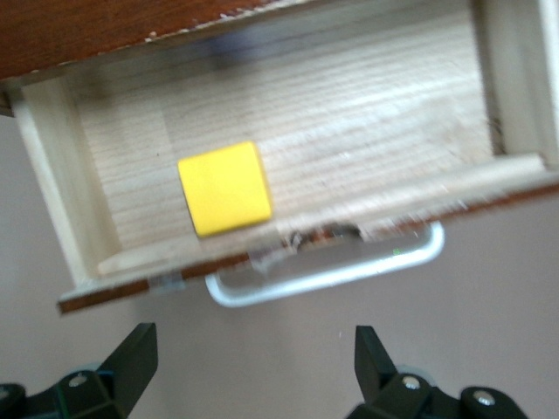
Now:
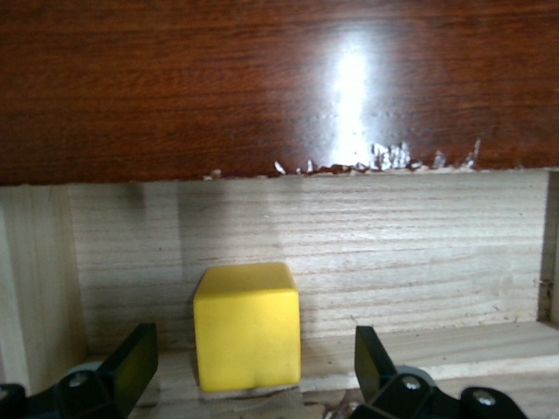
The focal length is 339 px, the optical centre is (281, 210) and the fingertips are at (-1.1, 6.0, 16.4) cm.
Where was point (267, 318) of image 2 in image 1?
[233, 168]
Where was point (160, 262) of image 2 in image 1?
[159, 165]
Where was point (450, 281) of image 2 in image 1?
[402, 135]
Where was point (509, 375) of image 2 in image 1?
[454, 188]
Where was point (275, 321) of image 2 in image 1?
[240, 169]
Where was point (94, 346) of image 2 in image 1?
[125, 242]
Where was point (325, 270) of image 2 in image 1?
[290, 145]
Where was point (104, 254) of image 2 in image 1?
[117, 167]
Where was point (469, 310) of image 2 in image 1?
[426, 158]
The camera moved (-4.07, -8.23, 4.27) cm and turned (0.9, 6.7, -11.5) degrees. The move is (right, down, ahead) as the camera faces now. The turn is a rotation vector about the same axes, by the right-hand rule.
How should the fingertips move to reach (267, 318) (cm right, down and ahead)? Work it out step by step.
Match in image 1: (233, 168)
Lens distortion: small
Without the rotation = (233, 168) rotated by (-0.9, -6.7, 11.5) degrees = (201, 160)
Disparity in y = 160 - 318 = -158 px
Pixels from centre = 160 - 210 = -50 px
Depth = (focal length · move down - pixels from centre · move ahead) / disparity = (339 · (-8.23) - (-50) · 4.27) / (-158) = (-2789.97 - (-213.5)) / (-158) = -2576.47 / (-158) = 16.3 cm
Right of the camera = (x - centre x) · depth / focal length = (267 - 281) · 16.3 / 339 = -0.7 cm
Down from the camera = (y - centre y) · depth / focal length = (318 - 210) · 16.3 / 339 = 5.2 cm
From the fingertips = (right, down, depth) - fingertips = (-0.7, 5.2, 16.3) - (-1.1, 6.0, 16.4) = (0.4, -0.8, -0.1) cm
Would the fingertips close on that exact spot? yes
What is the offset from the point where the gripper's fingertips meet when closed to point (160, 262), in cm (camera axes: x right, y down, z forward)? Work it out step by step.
Match in image 1: (159, 165)
Lens distortion: small
Without the rotation = (159, 165) rotated by (-0.9, -6.7, 11.5) degrees = (124, 140)
Disparity in y = 140 - 262 = -122 px
Pixels from centre = 140 - 210 = -70 px
Depth = (focal length · move down - pixels from centre · move ahead) / disparity = (339 · (-8.23) - (-70) · 4.27) / (-122) = (-2789.97 - (-298.9)) / (-122) = -2491.07 / (-122) = 20.4 cm
Right of the camera = (x - centre x) · depth / focal length = (160 - 281) · 20.4 / 339 = -7.3 cm
Down from the camera = (y - centre y) · depth / focal length = (262 - 210) · 20.4 / 339 = 3.1 cm
From the fingertips = (right, down, depth) - fingertips = (-7.3, 3.1, 20.4) - (-1.1, 6.0, 16.4) = (-6.2, -2.9, 4.0) cm
Would the fingertips close on that exact spot? no
